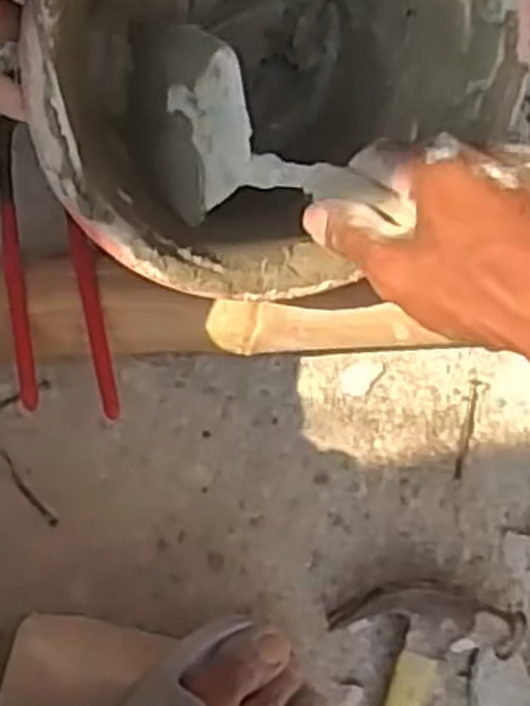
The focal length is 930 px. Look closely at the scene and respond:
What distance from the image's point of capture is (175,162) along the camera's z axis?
0.468 metres

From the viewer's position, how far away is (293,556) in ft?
2.047

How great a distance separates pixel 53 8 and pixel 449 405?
1.237ft

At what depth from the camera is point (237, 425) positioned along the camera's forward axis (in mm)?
609

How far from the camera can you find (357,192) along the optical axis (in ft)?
1.401

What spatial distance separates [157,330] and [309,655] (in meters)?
0.252

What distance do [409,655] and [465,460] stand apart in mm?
130

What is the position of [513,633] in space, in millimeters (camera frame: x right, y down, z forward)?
(149, 171, 609)

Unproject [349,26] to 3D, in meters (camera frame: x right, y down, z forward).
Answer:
(0.049, -0.195, 0.554)

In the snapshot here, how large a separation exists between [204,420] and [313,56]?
0.777 feet

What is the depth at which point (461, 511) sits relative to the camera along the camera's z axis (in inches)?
25.41

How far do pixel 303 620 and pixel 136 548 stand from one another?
0.120 m

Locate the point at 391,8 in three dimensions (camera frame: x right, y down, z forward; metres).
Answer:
(0.069, -0.192, 0.520)

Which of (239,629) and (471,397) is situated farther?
(471,397)

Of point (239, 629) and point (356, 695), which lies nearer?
point (239, 629)

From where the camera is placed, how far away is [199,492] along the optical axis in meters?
0.608

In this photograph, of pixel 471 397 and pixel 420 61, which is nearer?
pixel 420 61

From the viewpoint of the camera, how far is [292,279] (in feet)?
1.531

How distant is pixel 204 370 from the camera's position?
23.63 inches

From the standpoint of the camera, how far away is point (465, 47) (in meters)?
0.488

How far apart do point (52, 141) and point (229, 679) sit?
31.0cm
